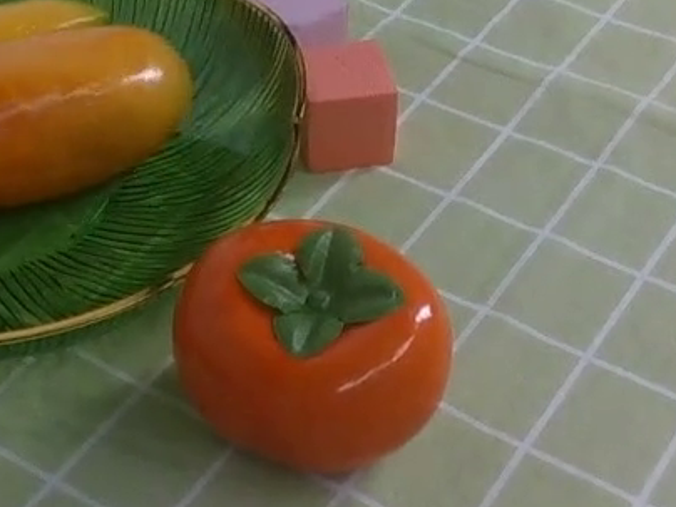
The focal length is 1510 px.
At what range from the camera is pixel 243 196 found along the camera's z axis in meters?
0.542

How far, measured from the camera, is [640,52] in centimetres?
66.2

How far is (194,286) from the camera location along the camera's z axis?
1.514 ft

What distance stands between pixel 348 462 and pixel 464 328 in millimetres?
100

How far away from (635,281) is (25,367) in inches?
8.74

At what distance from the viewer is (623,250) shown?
0.572m

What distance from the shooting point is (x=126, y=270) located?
1.711ft

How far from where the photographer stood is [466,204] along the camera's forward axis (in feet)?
1.919

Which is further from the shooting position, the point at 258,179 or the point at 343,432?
the point at 258,179

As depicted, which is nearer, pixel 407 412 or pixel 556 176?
pixel 407 412

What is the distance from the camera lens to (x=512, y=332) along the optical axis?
1.767 ft

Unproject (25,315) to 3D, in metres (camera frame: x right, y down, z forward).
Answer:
(-0.107, 0.021, 0.510)

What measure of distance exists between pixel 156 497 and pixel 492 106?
0.795 feet

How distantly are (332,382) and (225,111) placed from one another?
0.175 m

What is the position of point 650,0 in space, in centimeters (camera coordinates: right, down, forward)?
(13.9, -11.4, 69.3)

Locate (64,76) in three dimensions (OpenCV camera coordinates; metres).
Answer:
(-0.095, -0.062, 0.521)

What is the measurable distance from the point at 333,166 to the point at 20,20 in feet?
0.431

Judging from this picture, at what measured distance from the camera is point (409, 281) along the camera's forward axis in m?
0.463

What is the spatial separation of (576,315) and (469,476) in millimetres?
86

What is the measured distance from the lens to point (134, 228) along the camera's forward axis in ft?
1.771

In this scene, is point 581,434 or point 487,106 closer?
point 581,434
